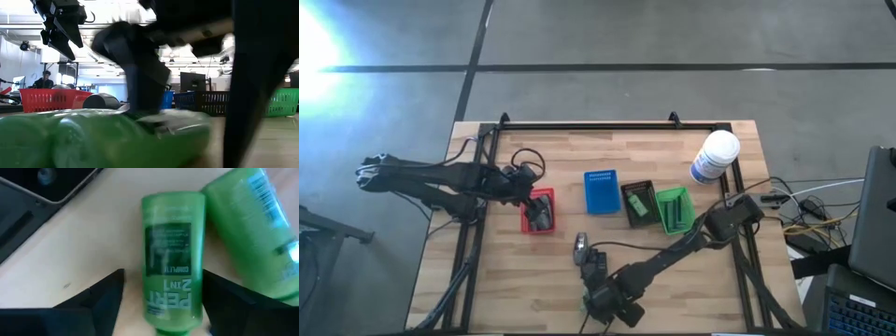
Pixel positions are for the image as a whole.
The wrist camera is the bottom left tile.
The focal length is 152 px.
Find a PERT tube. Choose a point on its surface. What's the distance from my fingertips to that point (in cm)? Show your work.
Where the fingertips would meet: at (164, 278), depth ≈ 10.9 cm
PERT tube: at (198, 284), depth ≈ 8.4 cm
Forward = object depth - fingertip depth = 8.4 - 10.9 = -2.5 cm
Right of the fingertips ≈ 1.7 cm
Down from the fingertips ≈ -0.1 cm
Total distance = √(forward² + right² + down²) = √((-2.5)² + 1.7² + (-0.1)²) = 3.0 cm
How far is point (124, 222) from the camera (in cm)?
10.0
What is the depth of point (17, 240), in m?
0.10
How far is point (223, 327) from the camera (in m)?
0.07
